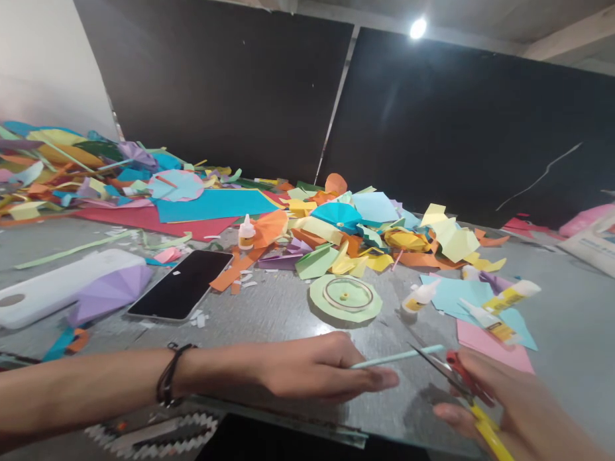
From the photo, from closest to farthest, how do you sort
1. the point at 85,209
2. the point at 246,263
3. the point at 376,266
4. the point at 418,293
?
the point at 418,293 → the point at 246,263 → the point at 376,266 → the point at 85,209

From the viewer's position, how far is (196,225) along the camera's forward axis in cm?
52.3

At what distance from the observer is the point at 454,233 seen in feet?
1.786

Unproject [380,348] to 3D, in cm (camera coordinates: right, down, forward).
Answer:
(10.3, 22.1, 29.7)

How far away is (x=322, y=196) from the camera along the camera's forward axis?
2.141 feet

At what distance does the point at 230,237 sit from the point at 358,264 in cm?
29.1

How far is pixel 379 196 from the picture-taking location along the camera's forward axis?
0.644 meters

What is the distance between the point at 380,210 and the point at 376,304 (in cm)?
36.0

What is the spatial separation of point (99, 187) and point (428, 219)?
2.676ft

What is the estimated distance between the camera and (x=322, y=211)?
1.632 ft

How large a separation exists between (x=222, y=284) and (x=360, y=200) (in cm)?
47.6

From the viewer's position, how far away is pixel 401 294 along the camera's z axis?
40.5 centimetres

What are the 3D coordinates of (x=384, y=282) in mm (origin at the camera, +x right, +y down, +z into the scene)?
(157, 141, 429)

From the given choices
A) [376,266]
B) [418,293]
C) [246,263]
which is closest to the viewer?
[418,293]

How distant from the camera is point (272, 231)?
1.400 ft

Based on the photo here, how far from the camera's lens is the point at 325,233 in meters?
0.487

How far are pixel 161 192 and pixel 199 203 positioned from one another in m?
0.099

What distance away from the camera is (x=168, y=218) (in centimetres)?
53.1

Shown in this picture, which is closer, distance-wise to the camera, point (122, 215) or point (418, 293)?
point (418, 293)

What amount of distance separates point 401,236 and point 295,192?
40.8cm

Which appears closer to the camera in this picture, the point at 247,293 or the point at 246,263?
the point at 247,293

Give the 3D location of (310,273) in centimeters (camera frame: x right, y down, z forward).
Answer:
(0.7, 11.0, 41.0)

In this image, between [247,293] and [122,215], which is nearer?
[247,293]
